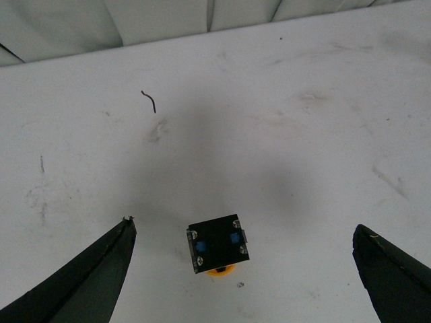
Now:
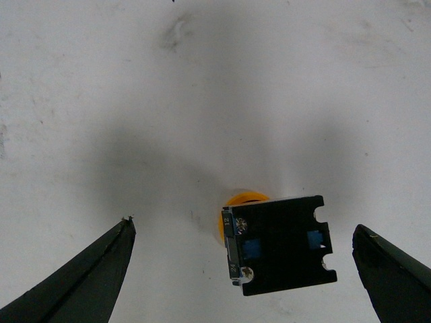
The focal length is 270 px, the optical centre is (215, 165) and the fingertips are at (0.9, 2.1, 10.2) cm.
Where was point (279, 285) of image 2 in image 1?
[216, 264]
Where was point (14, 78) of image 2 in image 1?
[53, 171]
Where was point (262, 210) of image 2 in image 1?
[205, 224]
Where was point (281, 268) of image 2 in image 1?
[217, 255]
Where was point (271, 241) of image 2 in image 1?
[211, 241]
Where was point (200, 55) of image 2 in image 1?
[175, 144]
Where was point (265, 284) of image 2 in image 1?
[209, 265]
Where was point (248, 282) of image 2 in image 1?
[200, 265]
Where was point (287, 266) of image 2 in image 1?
[220, 253]
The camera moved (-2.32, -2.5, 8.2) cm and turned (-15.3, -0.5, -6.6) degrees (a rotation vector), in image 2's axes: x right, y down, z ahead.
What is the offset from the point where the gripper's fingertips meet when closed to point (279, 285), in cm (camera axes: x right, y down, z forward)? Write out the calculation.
In image 1: (216, 264)
Lens distortion: small
Corrected for the turn = (216, 264) rotated by (15.3, 0.5, 6.6) degrees = (212, 188)
Disparity in y = 188 − 285 = -97 px
Pixels from centre = 188 − 165 = 23 px
Depth = (focal length × move down − pixels from centre × move ahead) ÷ disparity = (270 × (-2.5) − 23 × 8.2) ÷ (-97) = (-675 − 188.6) ÷ (-97) = -863.6 ÷ (-97) = 8.9 cm
Right of the camera = (x − centre x) × depth ÷ focal length = (279 − 215) × 8.9 ÷ 270 = 2.1 cm
Down from the camera = (y − centre y) × depth ÷ focal length = (285 − 165) × 8.9 ÷ 270 = 4.0 cm
From the fingertips = (right, down, depth) − fingertips = (2.1, 4.0, 8.9) − (0.9, 2.1, 10.2) = (1.2, 1.9, -1.3) cm
Between the fingers? yes
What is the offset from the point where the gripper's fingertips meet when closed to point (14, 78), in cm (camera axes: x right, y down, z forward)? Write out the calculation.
In image 1: (53, 171)
Lens distortion: small
Corrected for the turn = (53, 171) rotated by (15.3, 0.5, 6.6) degrees = (54, 78)
Disparity in x = 54 − 14 = 40 px
Pixels from centre = 54 − 215 = -161 px
Depth = (focal length × move right − pixels from centre × move ahead) ÷ disparity = (270 × (-2.32) − (-161) × 8.2) ÷ 40 = (-626.4 − (-1320.2)) ÷ 40 = 693.8 ÷ 40 = 17.3 cm
Right of the camera ≈ -13.1 cm
Down from the camera ≈ -5.7 cm
From the fingertips = (right, down, depth) − fingertips = (-13.1, -5.7, 17.3) − (0.9, 2.1, 10.2) = (-14.0, -7.8, 7.1) cm
Between the fingers? no
